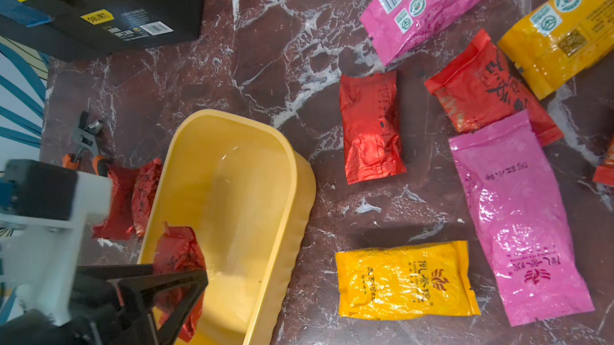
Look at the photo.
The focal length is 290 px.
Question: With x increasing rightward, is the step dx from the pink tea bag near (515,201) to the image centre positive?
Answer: no

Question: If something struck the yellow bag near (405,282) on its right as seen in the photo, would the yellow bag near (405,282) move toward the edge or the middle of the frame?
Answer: the middle

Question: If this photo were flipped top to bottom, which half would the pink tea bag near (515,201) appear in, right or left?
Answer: right

